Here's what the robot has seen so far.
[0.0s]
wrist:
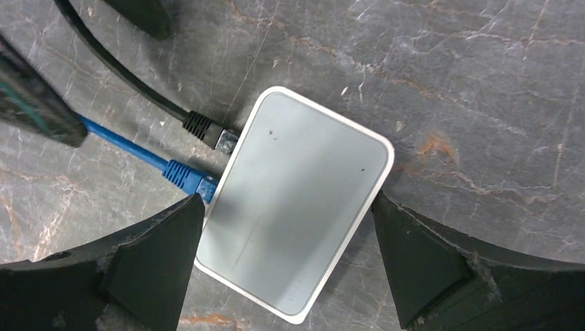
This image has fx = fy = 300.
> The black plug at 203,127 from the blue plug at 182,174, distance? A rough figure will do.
1 in.
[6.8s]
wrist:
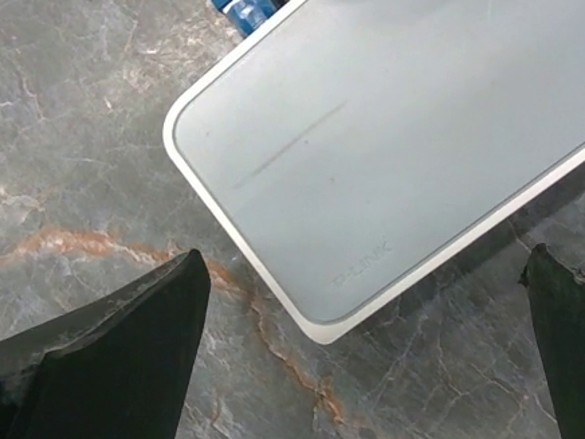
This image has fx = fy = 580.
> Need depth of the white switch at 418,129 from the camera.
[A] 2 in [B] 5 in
B
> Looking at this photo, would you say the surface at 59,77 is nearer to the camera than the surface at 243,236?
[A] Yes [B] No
B
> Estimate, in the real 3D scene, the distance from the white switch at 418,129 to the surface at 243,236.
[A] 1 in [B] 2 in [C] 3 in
B
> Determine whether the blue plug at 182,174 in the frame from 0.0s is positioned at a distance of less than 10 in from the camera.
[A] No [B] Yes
B
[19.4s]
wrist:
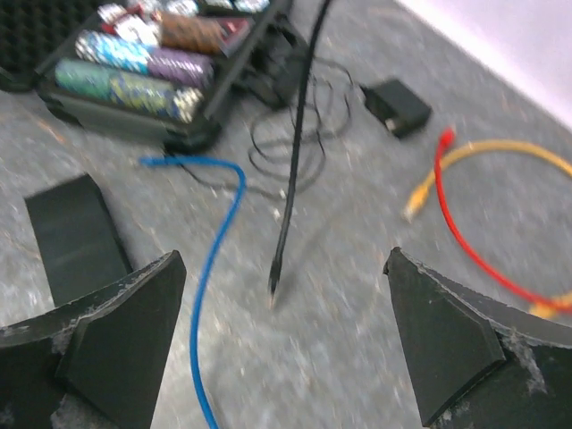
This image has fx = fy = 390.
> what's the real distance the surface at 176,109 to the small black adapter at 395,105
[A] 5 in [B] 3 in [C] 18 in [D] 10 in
D
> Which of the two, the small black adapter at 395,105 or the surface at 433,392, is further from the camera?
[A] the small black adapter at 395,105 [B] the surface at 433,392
A
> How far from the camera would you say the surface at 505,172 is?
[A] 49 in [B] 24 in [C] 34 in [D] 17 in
D
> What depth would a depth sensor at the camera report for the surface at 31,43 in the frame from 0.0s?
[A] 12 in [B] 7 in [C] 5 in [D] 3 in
B
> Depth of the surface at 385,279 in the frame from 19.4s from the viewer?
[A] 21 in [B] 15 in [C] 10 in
B
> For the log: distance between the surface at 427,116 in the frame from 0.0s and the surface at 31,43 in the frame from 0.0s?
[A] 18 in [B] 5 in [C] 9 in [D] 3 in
C
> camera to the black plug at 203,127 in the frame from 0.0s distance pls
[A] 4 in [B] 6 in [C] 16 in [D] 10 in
B
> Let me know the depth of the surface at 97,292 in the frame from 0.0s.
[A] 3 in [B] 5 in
A
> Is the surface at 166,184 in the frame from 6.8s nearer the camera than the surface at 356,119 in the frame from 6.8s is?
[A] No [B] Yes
A
